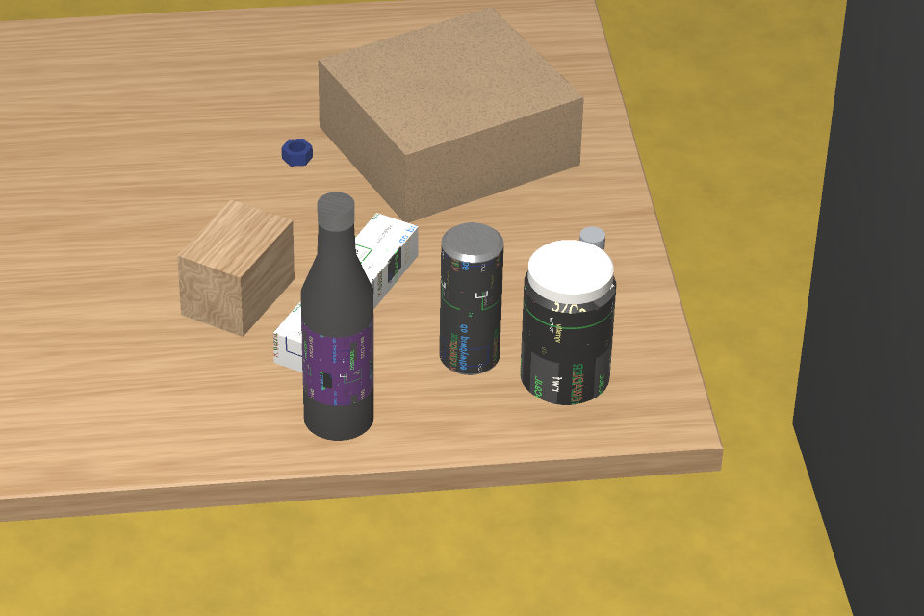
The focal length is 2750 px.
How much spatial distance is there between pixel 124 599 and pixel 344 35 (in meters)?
0.713

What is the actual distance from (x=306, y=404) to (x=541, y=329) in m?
0.208

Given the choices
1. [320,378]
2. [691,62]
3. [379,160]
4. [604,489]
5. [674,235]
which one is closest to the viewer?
[320,378]

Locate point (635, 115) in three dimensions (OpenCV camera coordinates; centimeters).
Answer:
(24.0, -26.5, 380.0)

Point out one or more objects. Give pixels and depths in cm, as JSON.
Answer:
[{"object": "box", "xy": [449, 114], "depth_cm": 255.5}, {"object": "jar", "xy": [568, 322], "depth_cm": 230.2}]

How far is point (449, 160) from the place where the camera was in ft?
8.330

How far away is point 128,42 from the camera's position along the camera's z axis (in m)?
2.777

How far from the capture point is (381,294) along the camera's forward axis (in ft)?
8.094

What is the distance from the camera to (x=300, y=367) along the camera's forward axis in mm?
2391

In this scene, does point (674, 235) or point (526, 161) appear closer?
point (526, 161)

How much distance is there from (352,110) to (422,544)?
730 mm

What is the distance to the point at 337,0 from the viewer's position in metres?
4.006

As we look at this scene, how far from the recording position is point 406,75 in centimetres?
260.1

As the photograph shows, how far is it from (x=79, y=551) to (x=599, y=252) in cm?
102.9

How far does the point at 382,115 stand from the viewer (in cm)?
255.1

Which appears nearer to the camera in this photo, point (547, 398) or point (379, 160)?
point (547, 398)

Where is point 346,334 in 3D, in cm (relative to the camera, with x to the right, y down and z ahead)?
(-9.5, 2.2, 225.4)

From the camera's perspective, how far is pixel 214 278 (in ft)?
7.885
